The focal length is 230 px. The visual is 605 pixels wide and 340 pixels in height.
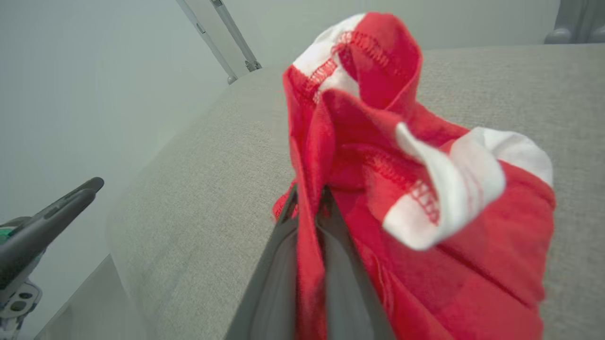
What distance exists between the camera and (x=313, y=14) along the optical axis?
0.66 metres

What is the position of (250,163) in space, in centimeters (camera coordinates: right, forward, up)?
(-6.6, 30.4, 0.6)

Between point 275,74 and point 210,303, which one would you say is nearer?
point 210,303

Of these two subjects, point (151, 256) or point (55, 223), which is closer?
point (55, 223)

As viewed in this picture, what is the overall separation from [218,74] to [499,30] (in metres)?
0.86

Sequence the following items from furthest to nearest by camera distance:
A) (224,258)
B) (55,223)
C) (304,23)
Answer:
(304,23) → (224,258) → (55,223)

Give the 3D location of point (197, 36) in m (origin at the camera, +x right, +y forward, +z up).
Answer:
(-0.375, 0.834, 0.478)

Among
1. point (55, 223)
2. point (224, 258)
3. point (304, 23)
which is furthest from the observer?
point (304, 23)

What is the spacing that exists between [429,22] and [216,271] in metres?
0.62

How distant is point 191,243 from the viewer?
10.72 inches

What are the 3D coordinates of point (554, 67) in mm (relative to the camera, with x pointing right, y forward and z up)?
(227, 196, 90)

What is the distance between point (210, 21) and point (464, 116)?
944mm

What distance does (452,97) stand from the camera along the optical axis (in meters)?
0.22

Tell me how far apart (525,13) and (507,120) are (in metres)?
0.41

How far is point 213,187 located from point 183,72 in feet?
2.27

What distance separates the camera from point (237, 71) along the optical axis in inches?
38.32

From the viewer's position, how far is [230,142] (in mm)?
365

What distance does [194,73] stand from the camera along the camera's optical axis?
848 millimetres

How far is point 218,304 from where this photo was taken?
20.5 cm

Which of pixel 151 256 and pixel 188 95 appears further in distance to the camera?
pixel 188 95

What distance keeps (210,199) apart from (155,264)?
0.10 meters

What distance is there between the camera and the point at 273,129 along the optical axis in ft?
1.07

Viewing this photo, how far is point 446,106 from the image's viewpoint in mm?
214
